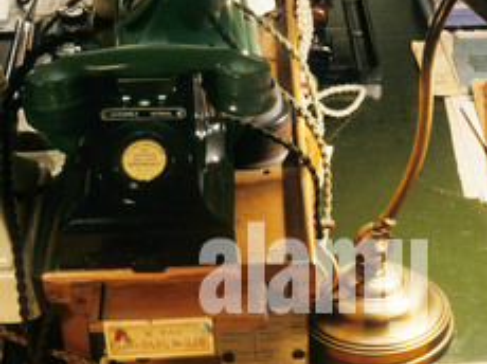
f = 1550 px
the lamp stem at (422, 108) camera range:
142 cm
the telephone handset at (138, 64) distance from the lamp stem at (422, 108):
28 cm
